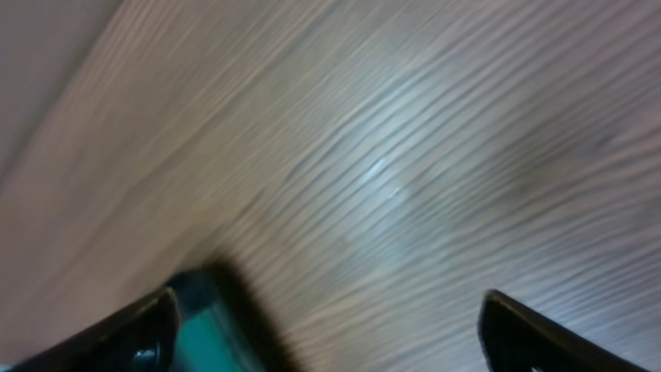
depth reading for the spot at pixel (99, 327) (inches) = 3
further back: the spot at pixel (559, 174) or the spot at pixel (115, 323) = spot at pixel (559, 174)
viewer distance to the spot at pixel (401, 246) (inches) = 11
